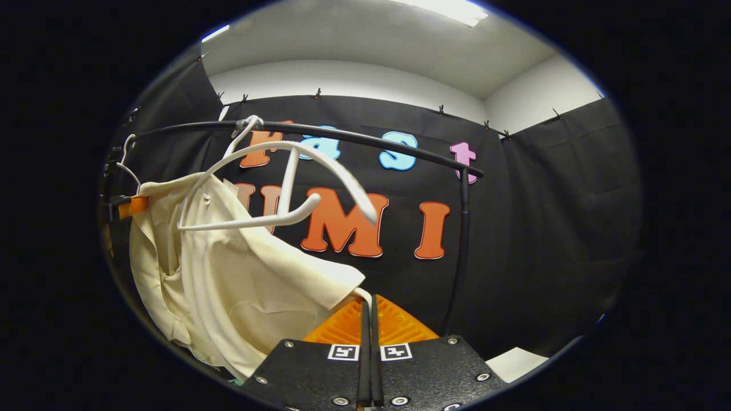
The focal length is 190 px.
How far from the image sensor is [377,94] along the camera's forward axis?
115.4 centimetres

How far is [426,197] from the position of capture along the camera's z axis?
2.971 feet

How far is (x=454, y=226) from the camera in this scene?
0.890 metres

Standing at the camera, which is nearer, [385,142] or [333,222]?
[385,142]

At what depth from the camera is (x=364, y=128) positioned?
96.9 centimetres

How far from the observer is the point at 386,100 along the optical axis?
1.041 m

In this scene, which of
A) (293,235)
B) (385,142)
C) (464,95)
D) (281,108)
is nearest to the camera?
(385,142)

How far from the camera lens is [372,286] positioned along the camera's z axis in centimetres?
78.7

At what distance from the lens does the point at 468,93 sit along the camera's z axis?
1616 millimetres

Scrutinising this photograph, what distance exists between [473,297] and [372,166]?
1.036 m

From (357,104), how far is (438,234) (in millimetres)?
1034

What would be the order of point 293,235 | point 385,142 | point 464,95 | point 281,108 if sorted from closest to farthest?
point 385,142
point 293,235
point 281,108
point 464,95

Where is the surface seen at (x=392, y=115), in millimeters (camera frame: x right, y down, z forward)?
(162, -681, 1009)

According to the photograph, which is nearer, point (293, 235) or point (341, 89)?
point (293, 235)

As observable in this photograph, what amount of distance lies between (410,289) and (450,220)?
0.455 metres

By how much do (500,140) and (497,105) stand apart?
1.008 metres

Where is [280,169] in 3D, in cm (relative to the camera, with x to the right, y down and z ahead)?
(-46.4, -24.4, 88.0)

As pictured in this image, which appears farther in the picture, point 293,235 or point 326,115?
point 326,115

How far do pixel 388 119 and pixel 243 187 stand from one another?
0.968 meters

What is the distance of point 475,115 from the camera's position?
4.706 feet

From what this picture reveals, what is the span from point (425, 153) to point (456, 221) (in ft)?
2.318

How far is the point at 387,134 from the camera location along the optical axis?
3.184 ft

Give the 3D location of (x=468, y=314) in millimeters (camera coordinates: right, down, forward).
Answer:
(610, 719, 800)
